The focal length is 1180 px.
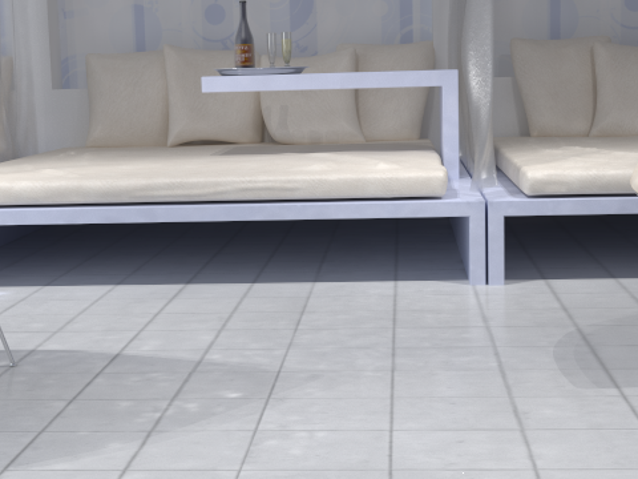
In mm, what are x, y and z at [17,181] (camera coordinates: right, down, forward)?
(-1089, -209, 4253)

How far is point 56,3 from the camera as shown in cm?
630

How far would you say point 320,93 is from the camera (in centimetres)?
590

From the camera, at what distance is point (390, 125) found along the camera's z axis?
594 centimetres

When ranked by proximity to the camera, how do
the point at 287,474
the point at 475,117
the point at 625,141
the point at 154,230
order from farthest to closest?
the point at 154,230, the point at 625,141, the point at 475,117, the point at 287,474

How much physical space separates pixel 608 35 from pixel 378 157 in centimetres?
201

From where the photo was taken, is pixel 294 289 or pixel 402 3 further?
pixel 402 3

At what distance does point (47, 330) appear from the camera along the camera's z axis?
11.8ft

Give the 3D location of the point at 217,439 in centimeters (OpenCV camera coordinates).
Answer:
(-21, 42, 249)

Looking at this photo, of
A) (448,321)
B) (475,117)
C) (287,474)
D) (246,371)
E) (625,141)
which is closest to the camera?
(287,474)

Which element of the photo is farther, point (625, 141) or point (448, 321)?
point (625, 141)

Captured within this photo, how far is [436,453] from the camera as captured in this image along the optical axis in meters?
2.37

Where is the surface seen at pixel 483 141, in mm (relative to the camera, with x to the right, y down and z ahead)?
(575, -343, 4134)

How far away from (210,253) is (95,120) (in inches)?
54.6

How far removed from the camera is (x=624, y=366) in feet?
9.83

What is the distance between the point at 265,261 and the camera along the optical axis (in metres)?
4.80

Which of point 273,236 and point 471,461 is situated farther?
point 273,236

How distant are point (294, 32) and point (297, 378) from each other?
3602mm

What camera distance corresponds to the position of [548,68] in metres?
5.91

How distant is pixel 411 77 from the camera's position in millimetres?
4850

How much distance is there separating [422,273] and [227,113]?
1937mm

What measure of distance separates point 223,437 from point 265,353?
2.44ft

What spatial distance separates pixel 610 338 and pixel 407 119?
280 cm
